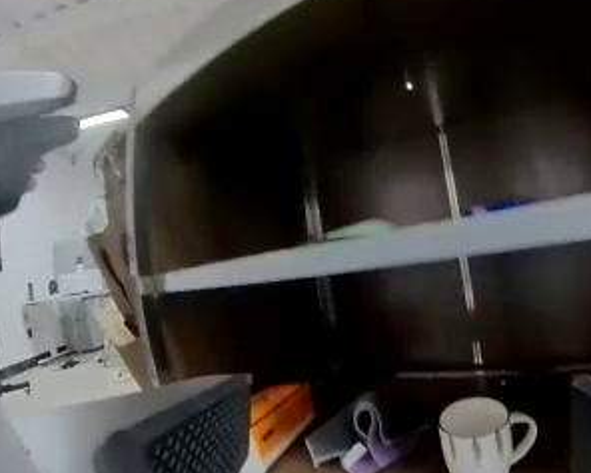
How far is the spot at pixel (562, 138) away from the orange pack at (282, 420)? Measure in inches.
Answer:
27.4 inches
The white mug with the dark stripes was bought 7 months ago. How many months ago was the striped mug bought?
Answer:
7 months
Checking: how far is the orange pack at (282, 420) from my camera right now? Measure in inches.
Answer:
17.9 inches
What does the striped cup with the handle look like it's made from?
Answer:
Ceramic, by the look of it
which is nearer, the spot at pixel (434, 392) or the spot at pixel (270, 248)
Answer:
the spot at pixel (434, 392)
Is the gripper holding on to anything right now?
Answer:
Nothing that can be seen
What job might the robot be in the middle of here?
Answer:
Possibly reaching into a shelf unit
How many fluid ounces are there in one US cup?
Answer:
8 fluid ounces
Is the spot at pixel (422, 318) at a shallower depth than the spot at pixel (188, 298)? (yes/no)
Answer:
no
